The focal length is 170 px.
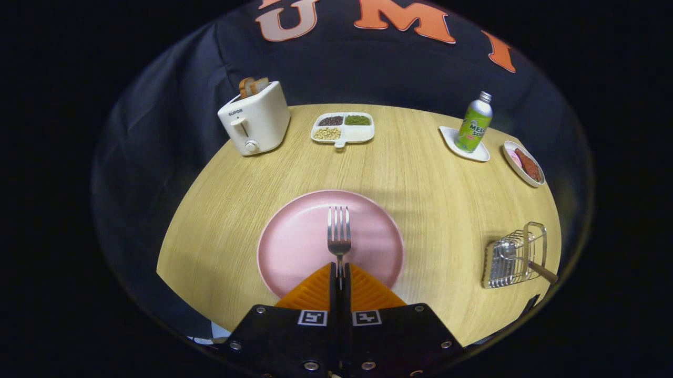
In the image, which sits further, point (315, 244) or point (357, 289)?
point (315, 244)

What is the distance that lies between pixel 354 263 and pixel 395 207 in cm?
12.5

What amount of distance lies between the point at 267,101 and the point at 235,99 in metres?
0.110

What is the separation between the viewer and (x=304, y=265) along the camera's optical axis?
22.2cm

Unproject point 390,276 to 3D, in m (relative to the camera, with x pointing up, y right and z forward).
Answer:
(-0.121, 0.065, 0.195)

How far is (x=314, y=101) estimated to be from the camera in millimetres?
649

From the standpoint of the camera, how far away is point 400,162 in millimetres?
341

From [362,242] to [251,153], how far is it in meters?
0.349

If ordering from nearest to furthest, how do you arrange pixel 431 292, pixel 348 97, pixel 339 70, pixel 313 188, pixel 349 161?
1. pixel 431 292
2. pixel 313 188
3. pixel 349 161
4. pixel 339 70
5. pixel 348 97

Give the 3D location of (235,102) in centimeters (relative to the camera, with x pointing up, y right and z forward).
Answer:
(25.6, -24.8, 29.0)

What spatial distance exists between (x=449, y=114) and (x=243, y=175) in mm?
771

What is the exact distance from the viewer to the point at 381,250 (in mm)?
223

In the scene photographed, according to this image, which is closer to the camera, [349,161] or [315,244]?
[315,244]

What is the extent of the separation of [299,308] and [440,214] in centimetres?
26.7

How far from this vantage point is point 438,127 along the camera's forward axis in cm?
42.4

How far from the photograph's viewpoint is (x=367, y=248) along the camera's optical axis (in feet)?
0.752

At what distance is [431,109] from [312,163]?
0.566 metres

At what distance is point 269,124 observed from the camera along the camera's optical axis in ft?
1.081

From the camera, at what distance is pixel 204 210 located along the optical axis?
0.976ft

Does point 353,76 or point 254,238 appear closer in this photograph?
point 254,238

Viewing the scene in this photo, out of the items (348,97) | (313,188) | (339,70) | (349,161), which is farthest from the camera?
(348,97)

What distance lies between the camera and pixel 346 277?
0.114 metres

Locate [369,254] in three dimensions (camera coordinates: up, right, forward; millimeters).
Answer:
(-92, 40, 224)
